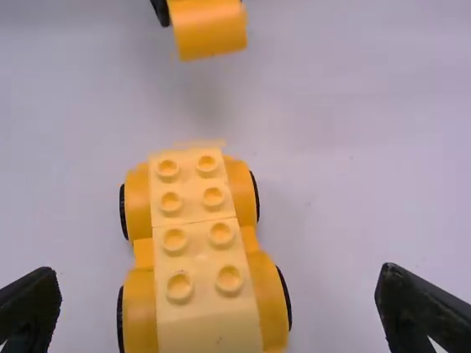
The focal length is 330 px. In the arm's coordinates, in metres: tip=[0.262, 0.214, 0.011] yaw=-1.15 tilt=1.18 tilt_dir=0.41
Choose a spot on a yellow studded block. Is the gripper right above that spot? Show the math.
Yellow studded block: at (207, 10)
Going straight down, the gripper lands at: (215, 300)
Error right in the image ~ -0.005 m
Error up in the image ~ 0.109 m
Image right, in the arm's axes = (cos(yaw), sin(yaw)) = (cos(-1.15), sin(-1.15)) = (0.408, -0.913)
Image up, in the arm's axes = (-sin(yaw), cos(yaw)) = (0.913, 0.408)
Move = error right * image right + error up * image up = -0.005 * (0.408, -0.913) + 0.109 * (0.913, 0.408) = (0.097, 0.049) m
Goal = tip + move = (0.262, 0.214) + (0.097, 0.049) = (0.359, 0.263) m
Length of the move = sqrt(0.097**2 + 0.049**2) = 0.109 m
Lined up (within 0.02 m)? 0.109 >= 0.02, so no
